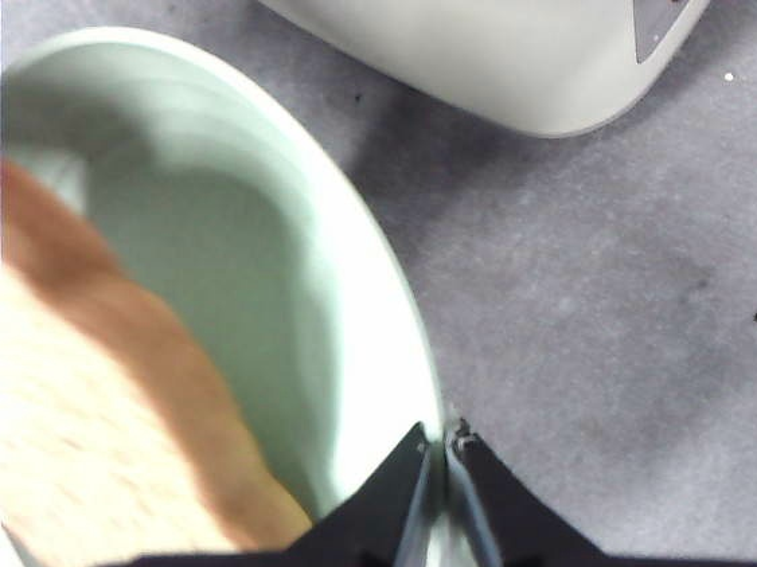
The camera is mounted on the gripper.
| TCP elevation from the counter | 15.0 centimetres |
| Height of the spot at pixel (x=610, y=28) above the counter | 8.4 centimetres |
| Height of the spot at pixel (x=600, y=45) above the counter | 7.8 centimetres |
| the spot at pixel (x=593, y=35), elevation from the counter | 8.6 centimetres |
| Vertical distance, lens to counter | 27.0 centimetres |
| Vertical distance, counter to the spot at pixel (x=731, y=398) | 0.0 centimetres |
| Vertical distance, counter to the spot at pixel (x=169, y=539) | 13.6 centimetres |
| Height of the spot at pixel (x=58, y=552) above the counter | 13.3 centimetres |
